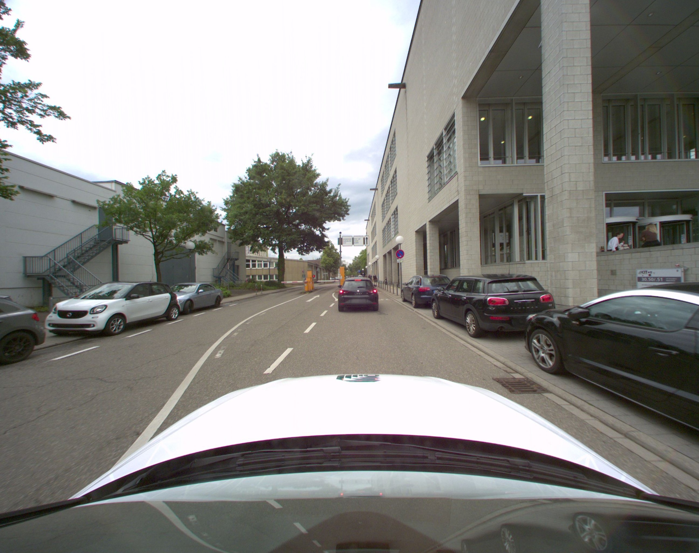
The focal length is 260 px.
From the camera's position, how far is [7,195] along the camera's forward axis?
7792 millimetres

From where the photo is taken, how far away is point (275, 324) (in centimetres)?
849

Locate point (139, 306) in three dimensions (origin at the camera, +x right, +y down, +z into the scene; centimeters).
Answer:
(-699, 100, 853)

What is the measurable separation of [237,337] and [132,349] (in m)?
2.21

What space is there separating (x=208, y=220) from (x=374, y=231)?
4527cm

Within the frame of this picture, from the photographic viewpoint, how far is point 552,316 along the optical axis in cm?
375

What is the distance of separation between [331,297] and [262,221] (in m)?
18.6

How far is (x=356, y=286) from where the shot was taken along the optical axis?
34.4 ft

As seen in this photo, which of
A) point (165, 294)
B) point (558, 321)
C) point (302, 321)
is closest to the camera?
point (558, 321)

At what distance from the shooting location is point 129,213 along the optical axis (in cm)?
1426

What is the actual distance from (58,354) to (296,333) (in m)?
5.11

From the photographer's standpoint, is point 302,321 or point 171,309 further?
point 171,309

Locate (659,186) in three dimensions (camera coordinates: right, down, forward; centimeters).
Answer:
(1328, -380, 1139)

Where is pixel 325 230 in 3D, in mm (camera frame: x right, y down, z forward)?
(-3955, -5939, 35589)

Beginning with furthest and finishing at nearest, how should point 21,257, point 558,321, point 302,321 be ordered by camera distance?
1. point 21,257
2. point 302,321
3. point 558,321

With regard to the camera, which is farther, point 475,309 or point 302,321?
point 302,321

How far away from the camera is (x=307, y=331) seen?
733 cm

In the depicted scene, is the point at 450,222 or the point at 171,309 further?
the point at 450,222

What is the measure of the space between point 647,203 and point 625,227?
425 cm

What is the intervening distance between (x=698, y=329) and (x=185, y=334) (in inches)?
373

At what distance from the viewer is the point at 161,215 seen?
17.1m

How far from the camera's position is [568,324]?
11.5ft

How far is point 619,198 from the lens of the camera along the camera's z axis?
12253 millimetres
